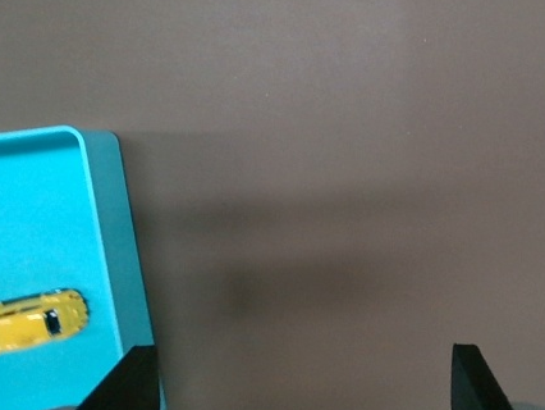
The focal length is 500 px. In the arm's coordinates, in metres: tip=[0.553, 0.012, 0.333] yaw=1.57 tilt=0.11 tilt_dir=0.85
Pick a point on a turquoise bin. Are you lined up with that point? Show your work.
Turquoise bin: at (28, 217)
Going straight down, the gripper lands at: (300, 174)
Offset right in the picture: about -0.269 m
Offset up in the picture: about -0.034 m
Picture right, in the arm's axes = (cos(yaw), sin(yaw)) = (cos(1.57), sin(1.57)) = (0.001, 1.000)
Picture up, in the arm's axes = (-sin(yaw), cos(yaw)) = (-1.000, 0.001)
Move = offset right * picture right + offset up * picture up = -0.269 * (0.001, 1.000) + (-0.034) * (-1.000, 0.001) = (0.034, -0.269) m
Goal = tip + move = (0.553, 0.012) + (0.034, -0.269) = (0.587, -0.257) m
Distance to move = sqrt(0.034^2 + (-0.269)^2) = 0.271 m
Lined up (within 0.02 m)? 0.271 >= 0.02, so no
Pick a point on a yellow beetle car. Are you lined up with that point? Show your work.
Yellow beetle car: at (28, 320)
Going straight down, the gripper lands at: (300, 174)
Offset right in the picture: about -0.255 m
Offset up in the picture: about -0.120 m
Picture right, in the arm's axes = (cos(yaw), sin(yaw)) = (cos(1.57), sin(1.57)) = (0.001, 1.000)
Picture up, in the arm's axes = (-sin(yaw), cos(yaw)) = (-1.000, 0.001)
Move = offset right * picture right + offset up * picture up = -0.255 * (0.001, 1.000) + (-0.120) * (-1.000, 0.001) = (0.120, -0.255) m
Goal = tip + move = (0.553, 0.012) + (0.120, -0.255) = (0.673, -0.243) m
Distance to move = sqrt(0.120^2 + (-0.255)^2) = 0.282 m
Lined up (within 0.02 m)? 0.282 >= 0.02, so no
